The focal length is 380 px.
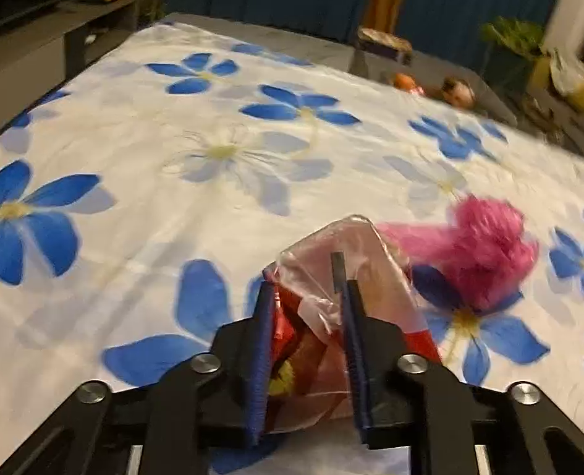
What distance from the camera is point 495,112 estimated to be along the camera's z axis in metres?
0.951

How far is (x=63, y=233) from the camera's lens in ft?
0.593

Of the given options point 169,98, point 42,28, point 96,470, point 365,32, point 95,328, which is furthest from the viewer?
point 365,32

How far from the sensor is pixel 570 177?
39.2cm

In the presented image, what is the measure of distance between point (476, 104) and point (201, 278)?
1166mm

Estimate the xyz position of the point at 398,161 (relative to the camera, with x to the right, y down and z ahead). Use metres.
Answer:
(0.090, -0.064, 0.307)

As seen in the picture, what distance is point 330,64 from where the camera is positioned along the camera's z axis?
231.7 cm

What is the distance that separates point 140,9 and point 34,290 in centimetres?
211.1

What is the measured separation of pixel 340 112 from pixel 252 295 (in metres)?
0.233

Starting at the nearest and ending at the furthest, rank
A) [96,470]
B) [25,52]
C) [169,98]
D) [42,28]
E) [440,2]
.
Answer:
[96,470] < [169,98] < [25,52] < [42,28] < [440,2]

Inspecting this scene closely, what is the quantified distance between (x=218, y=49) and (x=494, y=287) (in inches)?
15.53

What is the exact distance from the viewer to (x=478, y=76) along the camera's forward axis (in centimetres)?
124.5

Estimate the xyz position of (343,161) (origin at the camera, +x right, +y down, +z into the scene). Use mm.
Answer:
(40, -59, 288)

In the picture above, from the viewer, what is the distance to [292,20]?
271.8 centimetres

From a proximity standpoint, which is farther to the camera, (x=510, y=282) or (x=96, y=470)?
(x=510, y=282)

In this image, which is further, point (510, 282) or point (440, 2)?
point (440, 2)

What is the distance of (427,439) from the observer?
57mm

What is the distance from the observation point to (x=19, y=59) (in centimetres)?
88.0

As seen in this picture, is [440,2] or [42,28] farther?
[440,2]

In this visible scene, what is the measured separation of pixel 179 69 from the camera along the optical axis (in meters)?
0.352

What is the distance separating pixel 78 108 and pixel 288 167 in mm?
187

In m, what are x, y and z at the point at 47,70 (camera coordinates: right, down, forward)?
(-0.896, -0.573, 1.049)

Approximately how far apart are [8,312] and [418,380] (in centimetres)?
17.5
